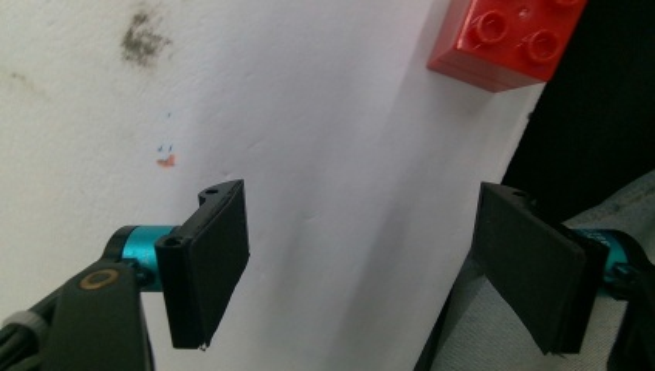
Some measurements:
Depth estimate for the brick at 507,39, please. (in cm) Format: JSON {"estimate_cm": 10.1}
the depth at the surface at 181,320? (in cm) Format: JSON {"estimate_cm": 7.0}
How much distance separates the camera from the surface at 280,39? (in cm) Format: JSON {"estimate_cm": 14.9}
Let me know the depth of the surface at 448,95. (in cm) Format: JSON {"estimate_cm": 14.4}
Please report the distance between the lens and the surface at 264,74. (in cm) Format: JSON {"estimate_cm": 15.1}
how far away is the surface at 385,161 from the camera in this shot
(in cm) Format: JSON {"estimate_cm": 15.1}
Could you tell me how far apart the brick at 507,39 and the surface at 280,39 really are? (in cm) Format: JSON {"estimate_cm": 9.2}
